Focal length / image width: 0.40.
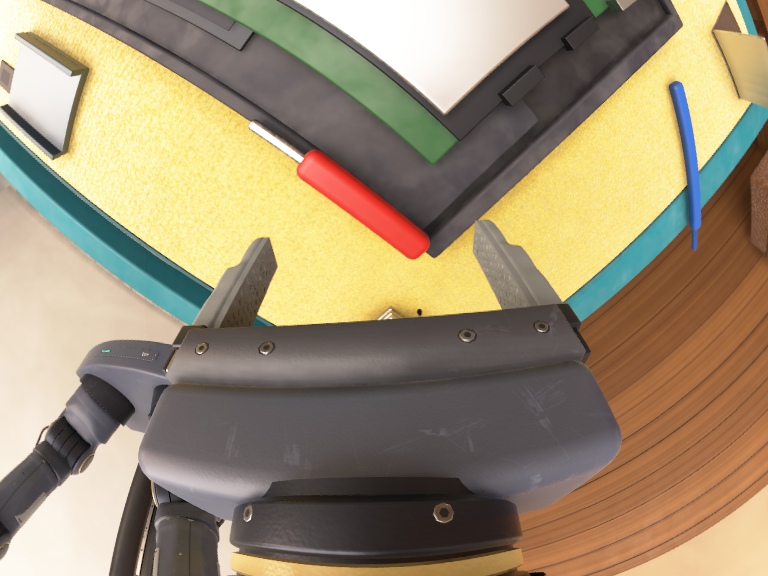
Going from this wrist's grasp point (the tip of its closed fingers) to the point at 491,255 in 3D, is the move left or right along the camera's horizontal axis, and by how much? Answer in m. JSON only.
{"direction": "right", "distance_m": 0.055}

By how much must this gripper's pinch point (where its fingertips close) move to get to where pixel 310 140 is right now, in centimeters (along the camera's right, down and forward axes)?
(-5.4, -9.6, 6.2)

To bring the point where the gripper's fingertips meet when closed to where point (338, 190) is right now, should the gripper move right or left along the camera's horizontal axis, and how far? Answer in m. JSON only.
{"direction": "left", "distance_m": 0.029}

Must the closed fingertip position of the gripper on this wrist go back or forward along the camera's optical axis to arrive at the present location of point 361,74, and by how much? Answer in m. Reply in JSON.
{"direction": "forward", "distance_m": 0.023}

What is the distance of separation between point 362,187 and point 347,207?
0.065 feet

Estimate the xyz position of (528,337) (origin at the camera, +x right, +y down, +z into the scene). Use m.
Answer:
(0.036, 0.012, 0.069)

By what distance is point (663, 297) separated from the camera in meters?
0.897

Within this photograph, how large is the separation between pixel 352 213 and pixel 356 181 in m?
0.026

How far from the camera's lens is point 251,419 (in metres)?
0.055

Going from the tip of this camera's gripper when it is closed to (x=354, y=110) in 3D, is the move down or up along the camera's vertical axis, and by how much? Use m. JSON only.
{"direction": "up", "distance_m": 0.115}

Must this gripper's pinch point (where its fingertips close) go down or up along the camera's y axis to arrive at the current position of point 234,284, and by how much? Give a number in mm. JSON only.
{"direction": "down", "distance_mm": 23}

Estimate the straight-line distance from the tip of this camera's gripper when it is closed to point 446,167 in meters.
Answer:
0.126

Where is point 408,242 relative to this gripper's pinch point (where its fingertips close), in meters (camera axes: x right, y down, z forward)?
(0.027, -0.014, 0.090)

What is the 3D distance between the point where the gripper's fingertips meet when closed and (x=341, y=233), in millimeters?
159

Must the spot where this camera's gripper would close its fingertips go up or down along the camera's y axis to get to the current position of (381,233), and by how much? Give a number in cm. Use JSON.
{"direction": "up", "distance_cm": 2.0}

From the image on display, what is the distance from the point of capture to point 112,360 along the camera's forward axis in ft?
1.405

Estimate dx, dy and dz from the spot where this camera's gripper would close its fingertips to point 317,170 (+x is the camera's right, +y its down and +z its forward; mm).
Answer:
(-43, -63, 50)

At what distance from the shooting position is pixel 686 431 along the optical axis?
58.5 cm

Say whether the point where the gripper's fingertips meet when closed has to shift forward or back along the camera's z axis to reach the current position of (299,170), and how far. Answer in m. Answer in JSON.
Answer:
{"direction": "forward", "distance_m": 0.051}

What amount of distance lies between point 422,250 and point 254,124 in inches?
6.77
